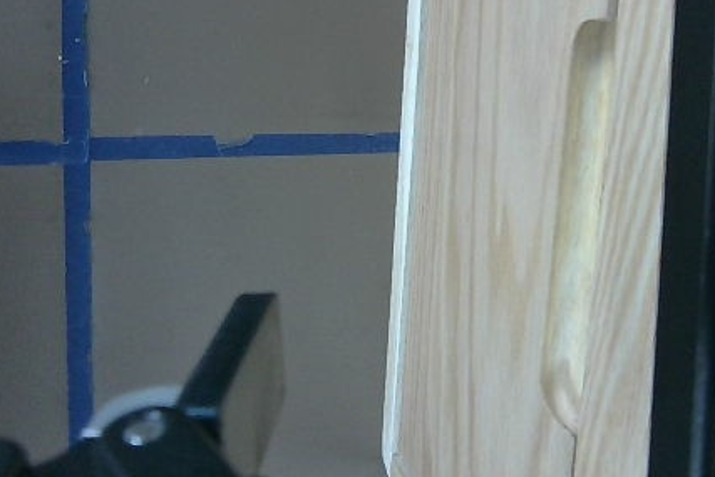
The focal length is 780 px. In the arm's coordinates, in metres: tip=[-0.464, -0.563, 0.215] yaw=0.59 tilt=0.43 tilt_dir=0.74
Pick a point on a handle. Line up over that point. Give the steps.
Handle: pixel (697, 196)
Spot straight below the gripper: (295, 150)
Offset right in the picture ~ 0.026 m
Offset up in the picture ~ 0.027 m (measured in the arm's xy plane; from this camera angle, the point appears below the landing spot)
Picture right, in the arm's axes = (cos(yaw), sin(yaw)) = (cos(0.59), sin(0.59)) = (0.831, 0.556)
Picture up, in the arm's axes = (-sin(yaw), cos(yaw)) = (-0.556, 0.831)
Move = offset right * picture right + offset up * picture up = 0.026 * (0.831, 0.556) + 0.027 * (-0.556, 0.831) = (0.007, 0.037) m
Goal = tip + move = (-0.464, -0.563) + (0.007, 0.037) = (-0.457, -0.526) m
Length of the move = sqrt(0.007**2 + 0.037**2) = 0.038 m
Lined up before moving (within 0.02 m)? 0.038 >= 0.02, so no
